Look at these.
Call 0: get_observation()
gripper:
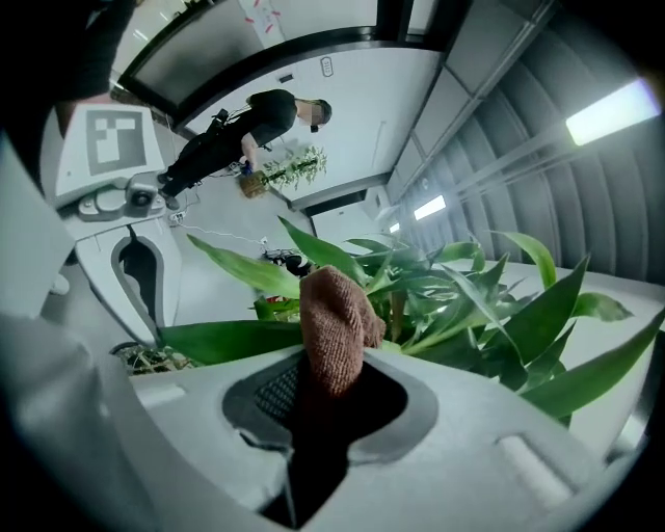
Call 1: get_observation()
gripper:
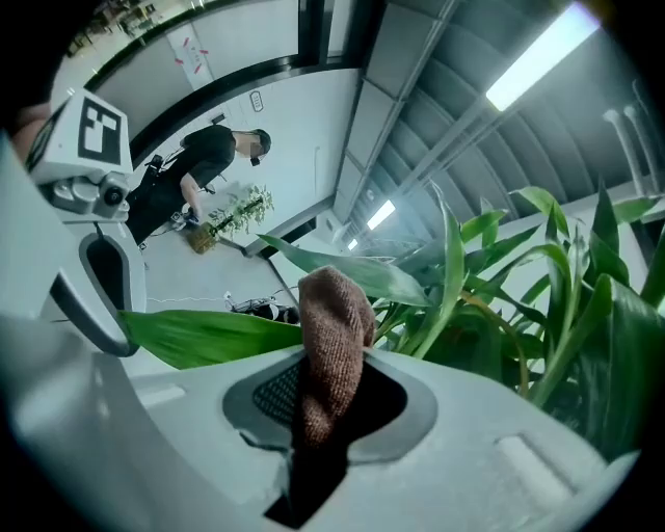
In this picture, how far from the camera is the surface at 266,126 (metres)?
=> 1.49 m.
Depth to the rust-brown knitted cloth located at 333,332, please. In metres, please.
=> 0.08 m.
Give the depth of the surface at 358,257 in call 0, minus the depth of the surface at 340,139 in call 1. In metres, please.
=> -2.08 m.
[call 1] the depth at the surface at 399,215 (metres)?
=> 2.78 m.
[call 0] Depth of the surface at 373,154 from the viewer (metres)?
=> 2.90 m.
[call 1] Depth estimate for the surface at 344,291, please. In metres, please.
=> 0.09 m.
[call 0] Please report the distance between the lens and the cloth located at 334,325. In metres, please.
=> 0.08 m.
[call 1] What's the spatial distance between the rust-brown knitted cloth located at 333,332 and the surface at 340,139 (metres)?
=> 3.30 m.
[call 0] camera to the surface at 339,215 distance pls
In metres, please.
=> 5.01 m.
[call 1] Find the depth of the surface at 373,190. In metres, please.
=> 2.94 m.
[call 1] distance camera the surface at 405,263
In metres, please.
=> 0.22 m.
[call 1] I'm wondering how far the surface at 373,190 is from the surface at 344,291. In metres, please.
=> 3.33 m.
